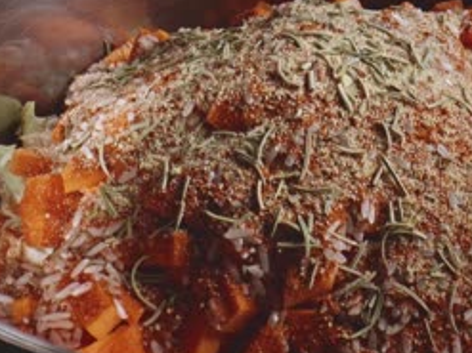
**What's the range from the camera to the mound of food? Roughly is fine.**
40 cm

